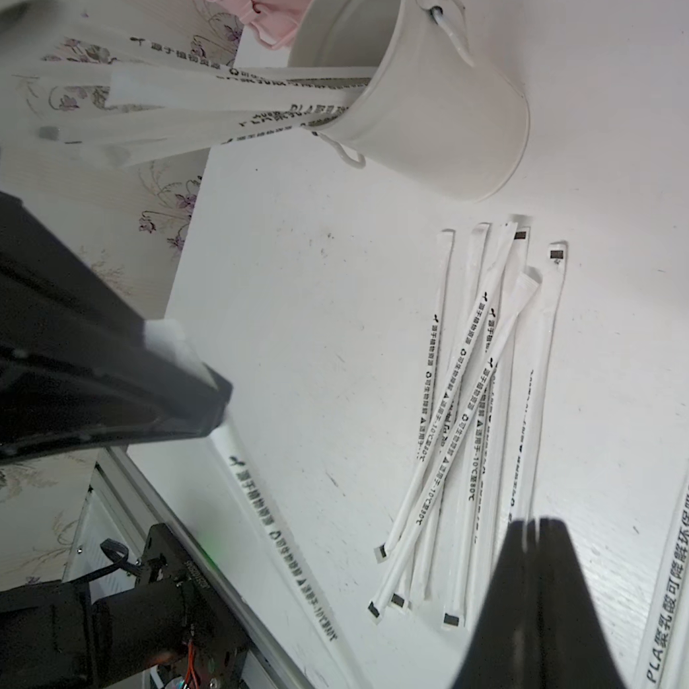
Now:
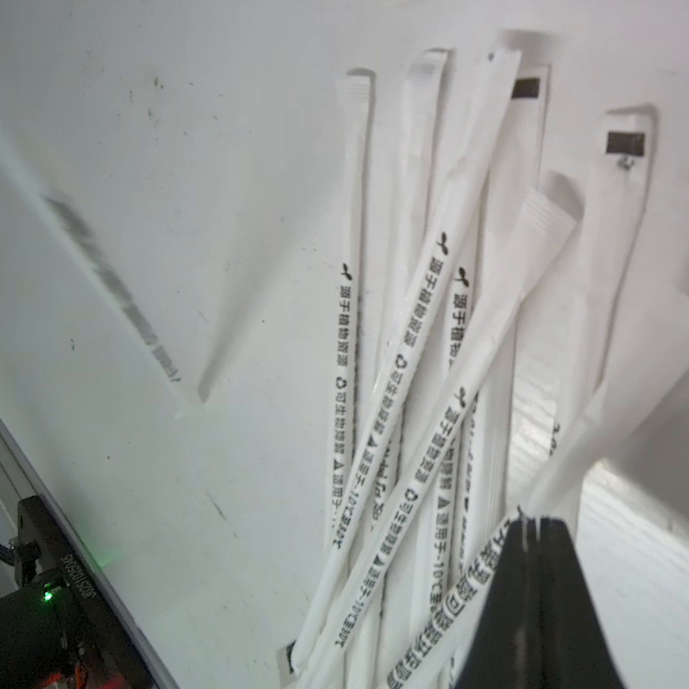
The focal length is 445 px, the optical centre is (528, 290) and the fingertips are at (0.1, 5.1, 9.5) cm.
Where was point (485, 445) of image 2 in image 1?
[500, 387]
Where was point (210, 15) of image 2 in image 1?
[368, 205]
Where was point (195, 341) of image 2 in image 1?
[334, 373]
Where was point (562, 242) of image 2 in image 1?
[533, 292]
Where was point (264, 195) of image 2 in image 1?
[391, 287]
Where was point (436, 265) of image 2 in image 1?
[482, 306]
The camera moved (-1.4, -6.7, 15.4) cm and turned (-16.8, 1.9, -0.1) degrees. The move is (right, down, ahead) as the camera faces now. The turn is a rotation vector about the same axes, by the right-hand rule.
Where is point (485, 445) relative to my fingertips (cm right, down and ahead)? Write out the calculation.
In image 1: (500, 387)
Lens distortion: small
Without the rotation = (500, 387) rotated by (16.8, -1.9, 0.1) degrees = (486, 255)
Disparity in y = 255 - 445 = -190 px
Pixels from centre = 255 - 290 = -35 px
Depth = (focal length · move down - pixels from centre · move ahead) / disparity = (445 · (-6.7) - (-35) · 15.4) / (-190) = (-2981.5 - (-539)) / (-190) = -2442.5 / (-190) = 12.9 cm
Right of the camera ≈ -1.2 cm
Down from the camera ≈ 4.2 cm
From the fingertips = (right, down, depth) - fingertips = (-1.2, 4.2, 12.9) - (0.1, 5.1, 9.5) = (-1.3, -0.9, 3.4) cm
Between the fingers? no
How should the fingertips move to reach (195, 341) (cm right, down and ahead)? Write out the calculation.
In image 1: (334, 373)
Lens distortion: small
Without the rotation = (334, 373) rotated by (16.8, -1.9, 0.1) degrees = (318, 241)
Disparity in x = 318 - 195 = 123 px
Pixels from centre = 318 - 528 = -210 px
Depth = (focal length · move right - pixels from centre · move ahead) / disparity = (445 · (-1.4) - (-210) · 15.4) / 123 = (-623 - (-3234)) / 123 = 2611 / 123 = 21.2 cm
Right of the camera = (x - centre x) · depth / focal length = (195 - 528) · 21.2 / 445 = -15.9 cm
Down from the camera = (y - centre y) · depth / focal length = (341 - 290) · 21.2 / 445 = 2.4 cm
From the fingertips = (right, down, depth) - fingertips = (-15.9, 2.4, 21.2) - (0.1, 5.1, 9.5) = (-16.0, -2.7, 11.7) cm
Between the fingers? no
